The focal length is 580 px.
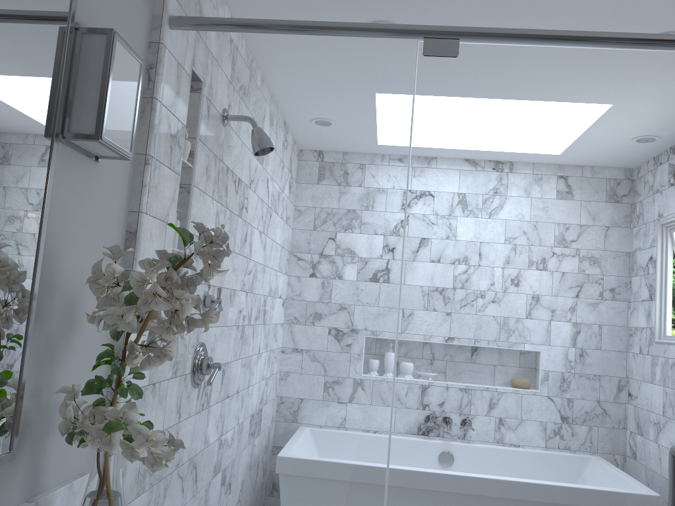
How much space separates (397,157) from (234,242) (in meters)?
2.39

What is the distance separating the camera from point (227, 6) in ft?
7.27

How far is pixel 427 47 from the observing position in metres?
1.62

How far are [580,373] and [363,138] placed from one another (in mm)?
3366

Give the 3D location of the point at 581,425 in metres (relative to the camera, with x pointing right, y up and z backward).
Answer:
(2.14, -1.51, -5.13)

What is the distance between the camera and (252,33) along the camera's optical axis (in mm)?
6146

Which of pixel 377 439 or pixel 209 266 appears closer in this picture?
pixel 209 266

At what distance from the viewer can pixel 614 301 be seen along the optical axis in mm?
5684

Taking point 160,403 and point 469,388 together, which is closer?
point 160,403

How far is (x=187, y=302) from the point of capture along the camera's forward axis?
1.12 metres

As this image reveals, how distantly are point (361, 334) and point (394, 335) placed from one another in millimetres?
332

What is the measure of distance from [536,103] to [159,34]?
5.78m

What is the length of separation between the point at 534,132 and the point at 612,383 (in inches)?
110

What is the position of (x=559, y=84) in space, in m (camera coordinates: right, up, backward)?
(2.17, 1.64, -5.71)

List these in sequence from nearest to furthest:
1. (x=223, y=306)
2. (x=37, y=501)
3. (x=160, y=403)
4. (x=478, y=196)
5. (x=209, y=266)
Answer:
(x=209, y=266), (x=37, y=501), (x=160, y=403), (x=223, y=306), (x=478, y=196)

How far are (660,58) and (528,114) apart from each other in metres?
1.47

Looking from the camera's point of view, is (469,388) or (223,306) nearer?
(223,306)

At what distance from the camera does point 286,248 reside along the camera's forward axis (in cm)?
639

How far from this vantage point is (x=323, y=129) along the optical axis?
6.69m

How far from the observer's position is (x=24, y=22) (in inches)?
41.9

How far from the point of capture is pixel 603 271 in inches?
230

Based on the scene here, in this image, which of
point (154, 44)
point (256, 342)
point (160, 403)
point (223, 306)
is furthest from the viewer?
point (256, 342)

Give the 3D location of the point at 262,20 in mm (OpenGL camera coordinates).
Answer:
(-212, 657, -1653)
